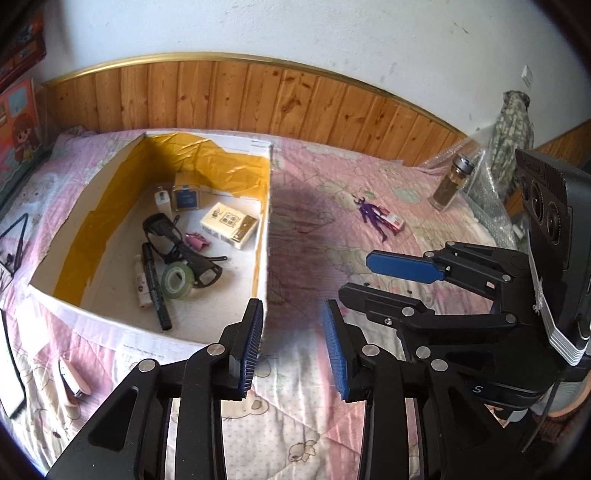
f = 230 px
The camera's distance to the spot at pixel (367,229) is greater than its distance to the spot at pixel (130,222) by 13.4 cm.
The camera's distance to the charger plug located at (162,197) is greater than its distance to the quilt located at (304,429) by 11.3 cm.
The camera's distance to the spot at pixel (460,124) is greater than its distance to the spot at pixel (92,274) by 41.5 cm.
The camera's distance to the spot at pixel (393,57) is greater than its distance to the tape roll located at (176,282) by 19.2 cm.
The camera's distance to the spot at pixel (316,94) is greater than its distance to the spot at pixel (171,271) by 27.5 cm.
